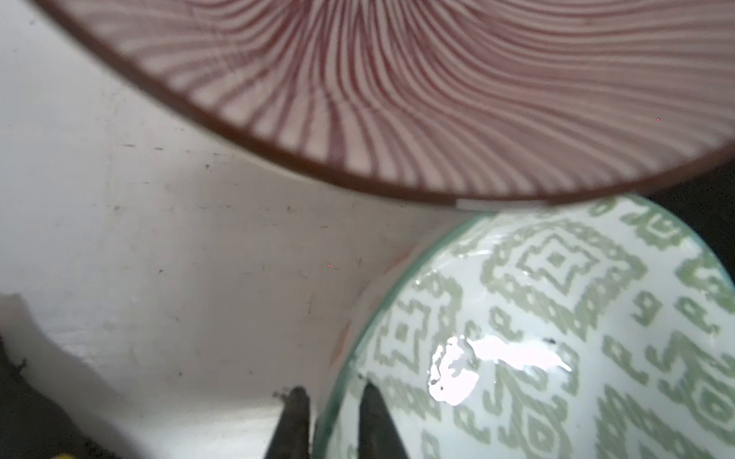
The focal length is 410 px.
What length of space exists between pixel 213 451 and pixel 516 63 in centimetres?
12.8

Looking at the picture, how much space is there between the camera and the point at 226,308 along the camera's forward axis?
4.89 inches

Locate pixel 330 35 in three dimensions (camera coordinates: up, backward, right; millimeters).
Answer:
(32, -69, -7)

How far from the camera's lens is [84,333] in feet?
0.366

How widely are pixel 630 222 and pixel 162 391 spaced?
0.136 meters

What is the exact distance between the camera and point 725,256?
4.88 inches

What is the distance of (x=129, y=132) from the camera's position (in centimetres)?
10.7

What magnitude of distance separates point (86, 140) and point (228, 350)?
6.9 cm

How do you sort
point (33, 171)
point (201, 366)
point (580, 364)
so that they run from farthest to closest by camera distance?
point (580, 364) → point (201, 366) → point (33, 171)

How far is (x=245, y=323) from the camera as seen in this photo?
0.127 meters

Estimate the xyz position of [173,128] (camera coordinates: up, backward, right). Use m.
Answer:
(0.027, -0.111, -0.056)

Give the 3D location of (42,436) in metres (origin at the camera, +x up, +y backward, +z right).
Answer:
(-0.046, -0.101, -0.078)

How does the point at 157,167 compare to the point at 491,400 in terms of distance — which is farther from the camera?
the point at 491,400

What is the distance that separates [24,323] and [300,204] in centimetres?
7.9

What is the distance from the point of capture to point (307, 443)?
0.082 m

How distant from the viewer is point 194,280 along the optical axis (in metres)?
0.120

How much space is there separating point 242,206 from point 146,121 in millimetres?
35

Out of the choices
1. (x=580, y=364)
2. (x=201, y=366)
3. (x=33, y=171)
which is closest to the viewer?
(x=33, y=171)

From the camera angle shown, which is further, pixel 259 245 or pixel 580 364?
pixel 580 364

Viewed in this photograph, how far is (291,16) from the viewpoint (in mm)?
67

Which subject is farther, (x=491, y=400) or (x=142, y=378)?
(x=491, y=400)

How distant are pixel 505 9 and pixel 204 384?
12.1cm

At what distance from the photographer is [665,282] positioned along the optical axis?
0.125 meters
